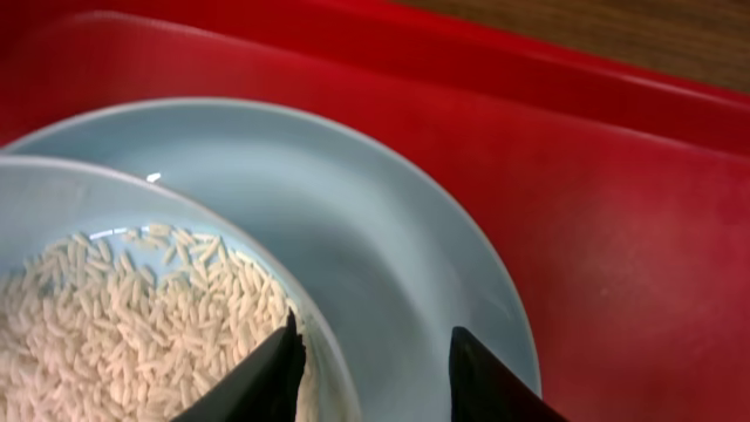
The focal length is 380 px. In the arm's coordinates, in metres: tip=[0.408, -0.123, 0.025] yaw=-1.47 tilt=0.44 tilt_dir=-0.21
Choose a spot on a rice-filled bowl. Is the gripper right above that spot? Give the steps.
Rice-filled bowl: pixel (48, 223)
Spot straight below the gripper: (358, 310)
Gap right in the picture ≈ -0.087 m
Gap up in the picture ≈ 0.029 m
Picture right, in the arm's axes = (cos(yaw), sin(yaw)) = (cos(-1.47), sin(-1.47)) = (0.101, -0.995)
Picture up, in the arm's axes = (-sin(yaw), cos(yaw)) = (0.995, 0.101)
Move = gap right * picture right + gap up * picture up = -0.087 * (0.101, -0.995) + 0.029 * (0.995, 0.101) = (0.020, 0.089) m
Goal = tip + move = (0.408, -0.123) + (0.020, 0.089) = (0.428, -0.034) m
Distance to move = sqrt(0.020^2 + 0.089^2) = 0.091 m
Lined up (within 0.02 m)? 0.091 >= 0.02, so no
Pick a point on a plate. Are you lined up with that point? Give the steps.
Plate: pixel (350, 211)
Spot straight below the gripper: (358, 310)
Gap right in the picture ≈ -0.004 m
Gap up in the picture ≈ 0.033 m
Picture right, in the arm's axes = (cos(yaw), sin(yaw)) = (cos(-1.47), sin(-1.47)) = (0.101, -0.995)
Picture up, in the arm's axes = (-sin(yaw), cos(yaw)) = (0.995, 0.101)
Move = gap right * picture right + gap up * picture up = -0.004 * (0.101, -0.995) + 0.033 * (0.995, 0.101) = (0.032, 0.007) m
Goal = tip + move = (0.408, -0.123) + (0.032, 0.007) = (0.440, -0.116) m
Distance to move = sqrt(0.032^2 + 0.007^2) = 0.033 m
Lined up (within 0.02 m)? 0.033 >= 0.02, so no
